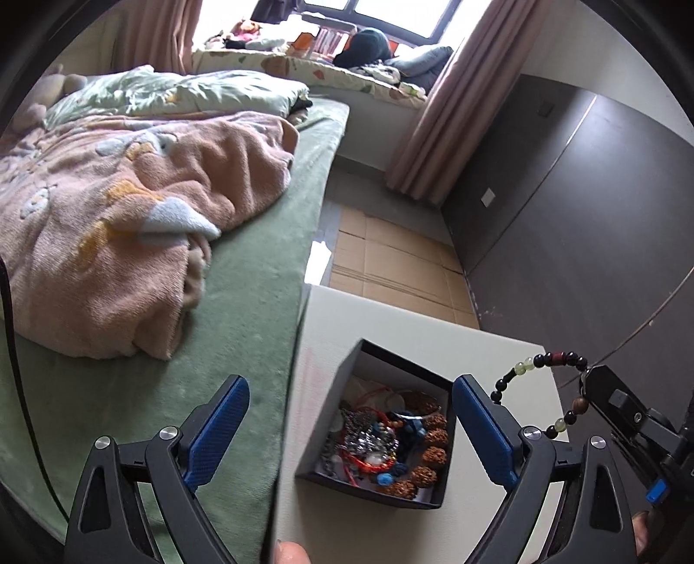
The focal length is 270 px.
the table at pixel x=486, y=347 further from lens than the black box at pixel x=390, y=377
Yes.
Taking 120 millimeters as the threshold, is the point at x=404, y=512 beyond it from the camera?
Yes.
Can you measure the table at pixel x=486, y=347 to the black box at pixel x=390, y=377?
205 millimeters.
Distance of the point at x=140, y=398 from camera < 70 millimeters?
No.
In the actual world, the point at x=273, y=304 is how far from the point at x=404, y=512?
246 millimeters.
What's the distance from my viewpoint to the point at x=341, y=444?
189 millimeters.
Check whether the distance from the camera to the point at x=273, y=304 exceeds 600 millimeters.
No.
